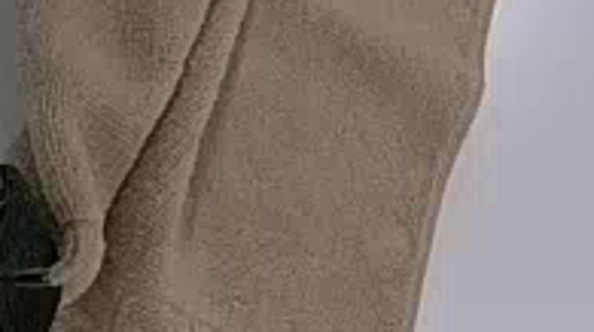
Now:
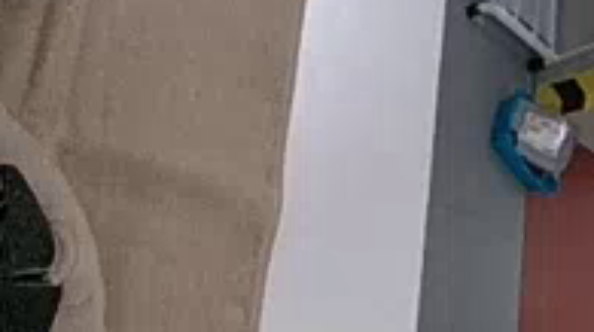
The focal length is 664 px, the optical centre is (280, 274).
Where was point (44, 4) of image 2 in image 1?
out of view
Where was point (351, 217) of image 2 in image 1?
out of view
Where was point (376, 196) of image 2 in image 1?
out of view
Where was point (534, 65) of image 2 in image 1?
out of view
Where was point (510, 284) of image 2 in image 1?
out of view
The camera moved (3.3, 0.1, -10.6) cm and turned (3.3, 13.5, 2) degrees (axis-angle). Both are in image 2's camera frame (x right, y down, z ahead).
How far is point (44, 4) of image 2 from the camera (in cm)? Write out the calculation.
Same point in image 1: out of view, so can't triangulate
Depth by eye ≈ 36.8 cm
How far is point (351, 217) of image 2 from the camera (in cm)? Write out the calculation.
Same point in image 1: out of view, so can't triangulate
Depth by eye ≈ 51.5 cm
